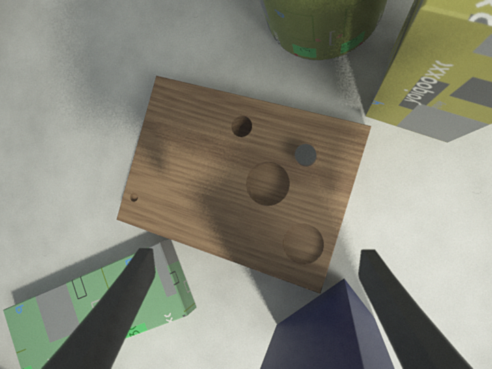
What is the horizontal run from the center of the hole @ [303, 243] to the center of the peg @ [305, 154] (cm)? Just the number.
5.1

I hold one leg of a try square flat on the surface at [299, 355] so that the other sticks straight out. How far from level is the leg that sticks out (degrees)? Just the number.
0

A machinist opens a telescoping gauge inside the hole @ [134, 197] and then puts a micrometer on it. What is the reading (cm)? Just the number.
0.6

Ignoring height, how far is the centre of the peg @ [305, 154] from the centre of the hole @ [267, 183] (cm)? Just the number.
2.8

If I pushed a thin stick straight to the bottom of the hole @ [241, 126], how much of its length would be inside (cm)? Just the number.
1.7

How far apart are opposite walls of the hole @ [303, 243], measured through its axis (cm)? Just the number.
2.4

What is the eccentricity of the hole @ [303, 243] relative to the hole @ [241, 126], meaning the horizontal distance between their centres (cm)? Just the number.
7.9

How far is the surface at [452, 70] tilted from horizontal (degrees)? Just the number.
90

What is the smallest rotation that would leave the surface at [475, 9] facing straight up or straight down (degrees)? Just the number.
0

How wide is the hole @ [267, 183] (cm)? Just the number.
2.6

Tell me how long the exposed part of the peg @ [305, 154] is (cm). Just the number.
1.0

